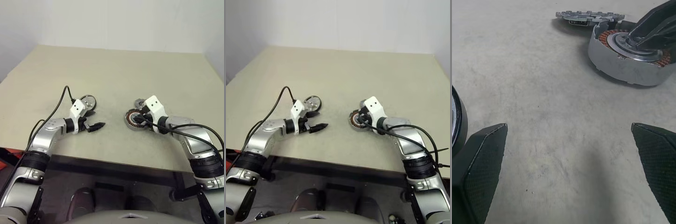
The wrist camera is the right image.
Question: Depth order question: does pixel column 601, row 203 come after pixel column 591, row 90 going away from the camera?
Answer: No.

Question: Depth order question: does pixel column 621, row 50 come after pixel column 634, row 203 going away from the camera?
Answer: Yes.

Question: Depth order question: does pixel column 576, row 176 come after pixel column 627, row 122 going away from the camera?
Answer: No.

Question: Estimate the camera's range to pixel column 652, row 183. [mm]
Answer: 83 millimeters.

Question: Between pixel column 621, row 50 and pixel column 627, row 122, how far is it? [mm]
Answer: 66 millimeters.

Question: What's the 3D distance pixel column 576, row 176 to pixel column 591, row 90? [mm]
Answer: 72 millimeters.

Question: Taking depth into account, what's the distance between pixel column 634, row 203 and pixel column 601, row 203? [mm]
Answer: 17 millimeters.

